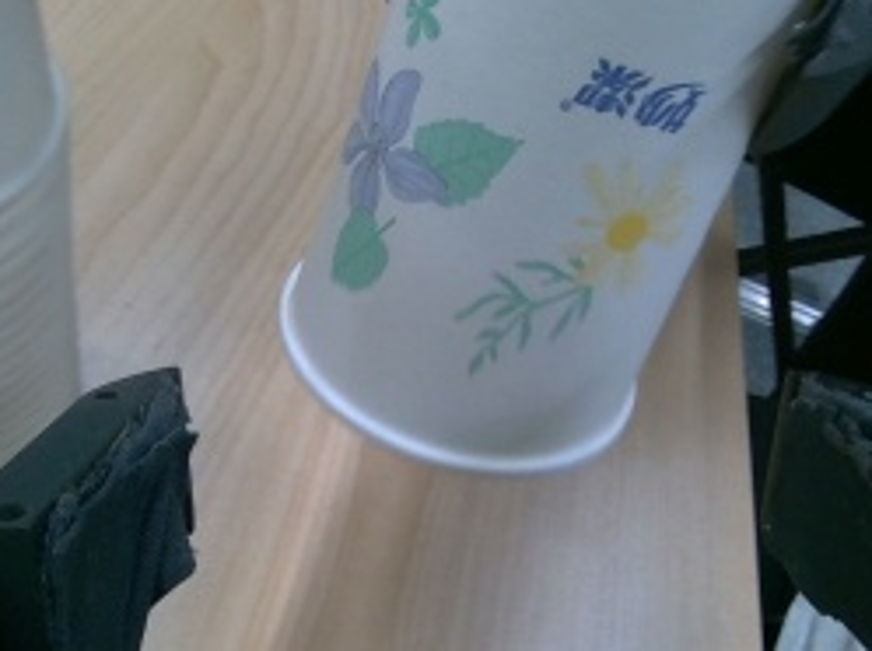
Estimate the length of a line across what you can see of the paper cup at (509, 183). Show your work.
Physical size ~ 5.5 cm
Edge pixels: (352, 127), (694, 250)
Apparent size = sqrt((694 - 352)**2 + (250 - 127)**2) = 363 px
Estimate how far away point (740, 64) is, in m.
0.093
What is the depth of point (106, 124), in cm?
27.5
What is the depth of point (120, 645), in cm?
8.0
